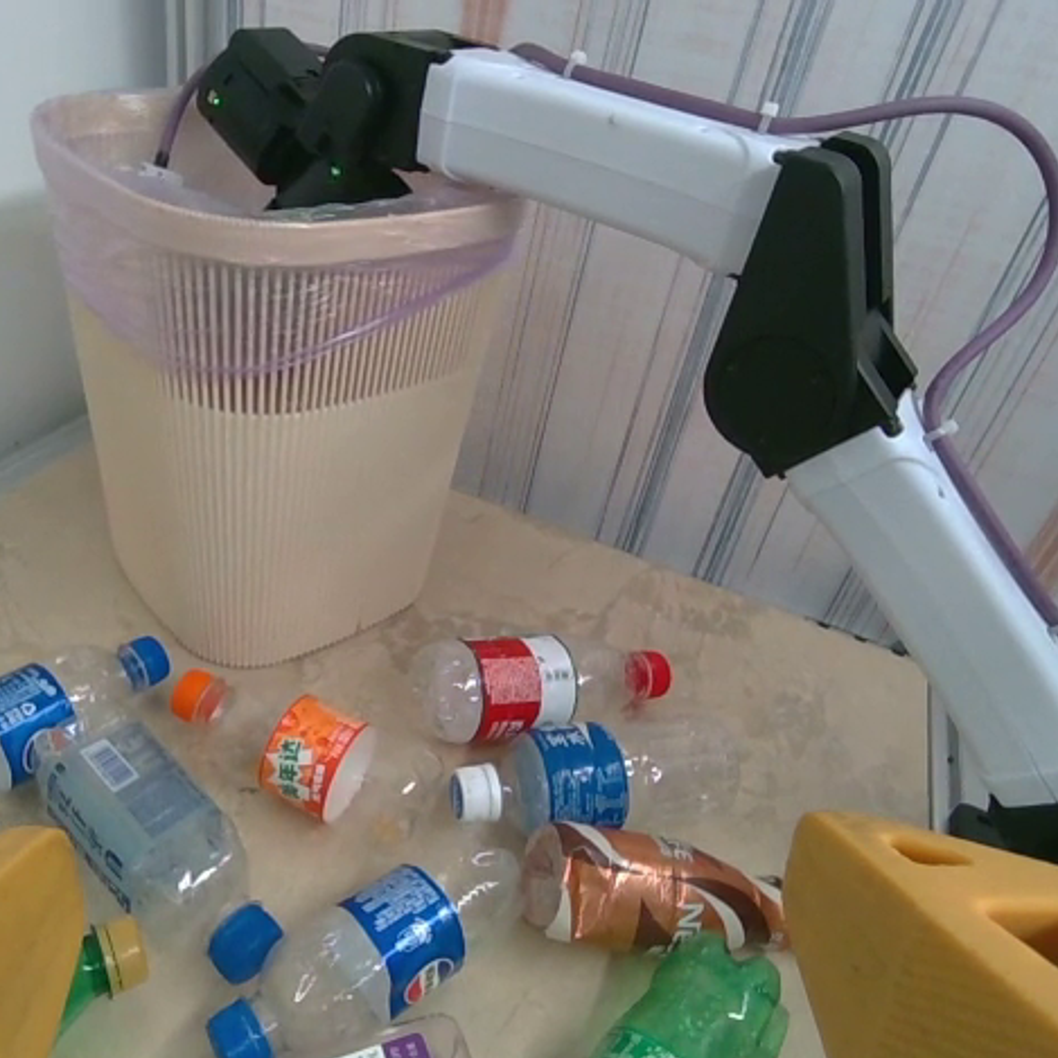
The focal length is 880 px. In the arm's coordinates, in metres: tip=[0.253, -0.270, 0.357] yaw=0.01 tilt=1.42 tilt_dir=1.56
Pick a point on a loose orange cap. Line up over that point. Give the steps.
Loose orange cap: pixel (195, 691)
Going straight down, the gripper lands: below the picture
Gap right in the picture ≈ -0.099 m
Gap up in the picture ≈ 0.308 m
Picture right, in the arm's axes = (cos(yaw), sin(yaw)) = (cos(0.01), sin(0.01)) = (1.000, 0.010)
Picture up, in the arm's axes = (-sin(yaw), cos(yaw)) = (-0.010, 1.000)
Move = gap right * picture right + gap up * picture up = -0.099 * (1.000, 0.010) + 0.308 * (-0.010, 1.000) = (-0.102, 0.307) m
Target = tip + move = (0.253, -0.270) + (-0.102, 0.307) = (0.151, 0.037) m
Distance to move = sqrt((-0.102)^2 + 0.307^2) = 0.324 m
Lined up before moving (within 0.02 m)? 0.324 >= 0.02, so no
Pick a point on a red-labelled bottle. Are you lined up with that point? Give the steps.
Red-labelled bottle: pixel (497, 682)
Going straight down, the gripper lands: below the picture
Gap right in the picture ≈ 0.074 m
Gap up in the picture ≈ 0.315 m
Picture right, in the arm's axes = (cos(yaw), sin(yaw)) = (cos(0.01), sin(0.01)) = (1.000, 0.010)
Picture up, in the arm's axes = (-sin(yaw), cos(yaw)) = (-0.010, 1.000)
Move = gap right * picture right + gap up * picture up = 0.074 * (1.000, 0.010) + 0.315 * (-0.010, 1.000) = (0.071, 0.316) m
Target = tip + move = (0.253, -0.270) + (0.071, 0.316) = (0.324, 0.046) m
Distance to move = sqrt(0.071^2 + 0.316^2) = 0.324 m
Lined up (within 0.02 m)? 0.324 >= 0.02, so no
